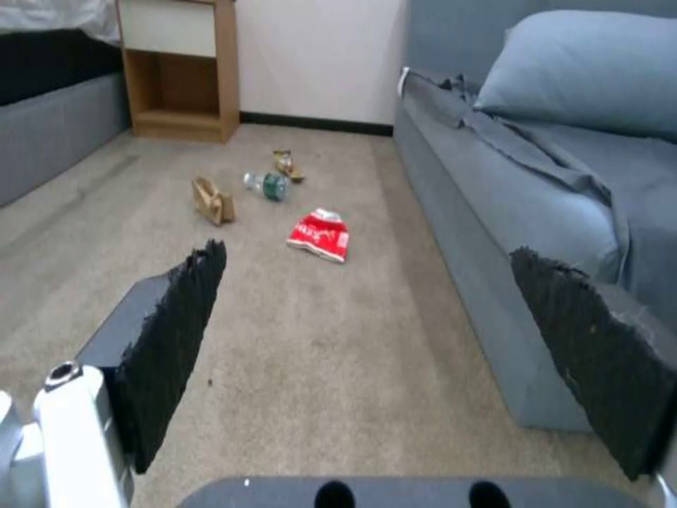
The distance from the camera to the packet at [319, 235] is 0.937 m.
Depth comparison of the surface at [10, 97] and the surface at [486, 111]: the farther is the surface at [10, 97].
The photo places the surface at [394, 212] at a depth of 1.166 m.
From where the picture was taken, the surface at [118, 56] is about 1.499 m away.
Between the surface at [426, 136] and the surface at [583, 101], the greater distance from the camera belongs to the surface at [426, 136].
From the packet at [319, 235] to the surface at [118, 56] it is 1.237 m.
